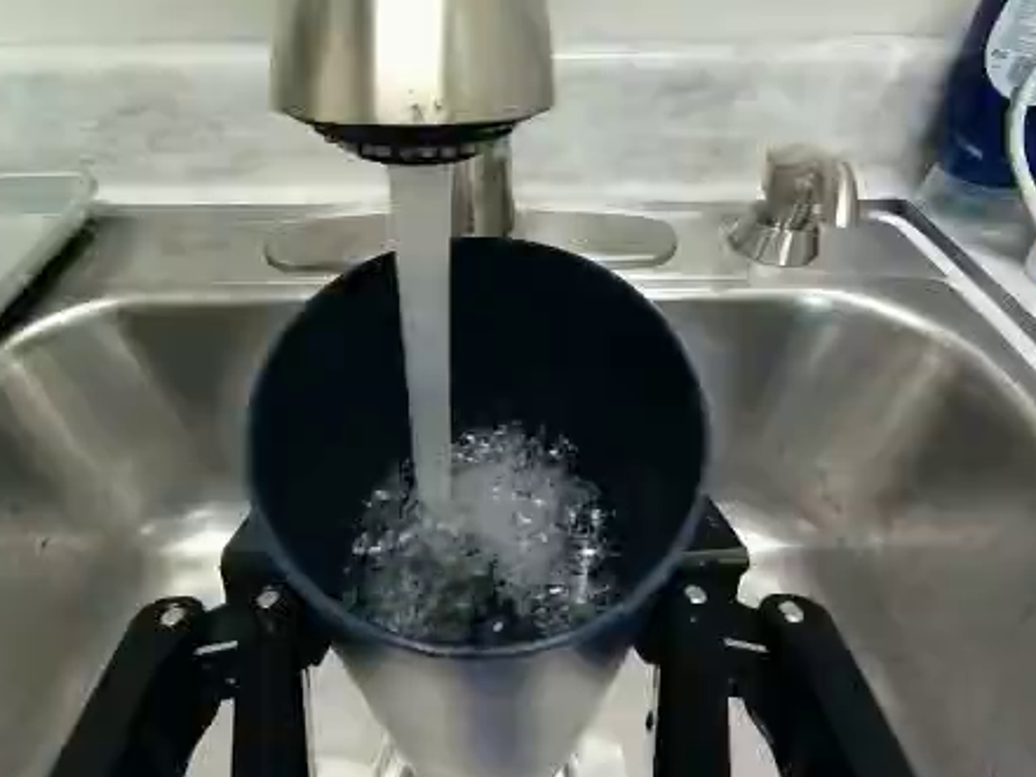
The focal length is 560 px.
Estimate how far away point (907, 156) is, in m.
0.401
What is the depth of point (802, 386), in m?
0.353
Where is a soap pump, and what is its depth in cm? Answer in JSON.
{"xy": [790, 205], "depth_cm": 33.1}
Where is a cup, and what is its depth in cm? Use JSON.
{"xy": [487, 719], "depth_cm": 10.4}
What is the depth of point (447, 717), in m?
0.105
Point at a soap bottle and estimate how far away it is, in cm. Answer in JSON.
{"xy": [1030, 24], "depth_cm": 31.4}
